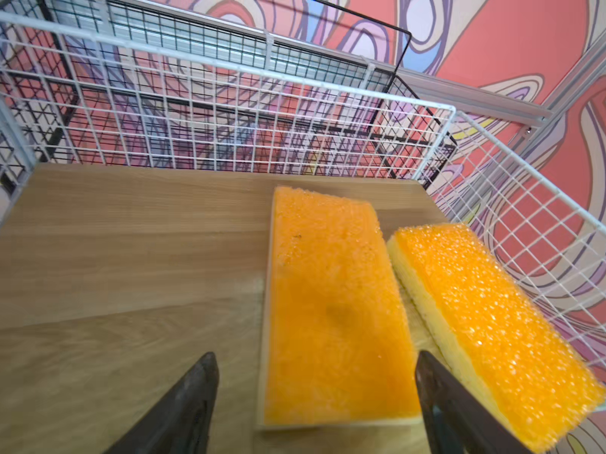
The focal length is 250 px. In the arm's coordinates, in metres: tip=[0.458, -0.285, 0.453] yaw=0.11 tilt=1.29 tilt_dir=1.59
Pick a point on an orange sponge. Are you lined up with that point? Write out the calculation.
Orange sponge: pixel (507, 353)
Spot straight below the gripper: (305, 380)
Error right in the image ≈ 0.106 m
Error up in the image ≈ 0.018 m
Image right, in the arm's axes = (cos(yaw), sin(yaw)) = (cos(0.11), sin(0.11)) = (0.994, 0.110)
Image up, in the arm's axes = (-sin(yaw), cos(yaw)) = (-0.110, 0.994)
Move = error right × image right + error up × image up = 0.106 × (0.994, 0.110) + 0.018 × (-0.110, 0.994) = (0.103, 0.030) m
New position = tip + move = (0.458, -0.285) + (0.103, 0.030) = (0.561, -0.255) m
Length of the move = √(0.103² + 0.030²) = 0.107 m
Lined up (within 0.02 m)? 0.107 ≥ 0.02, so no
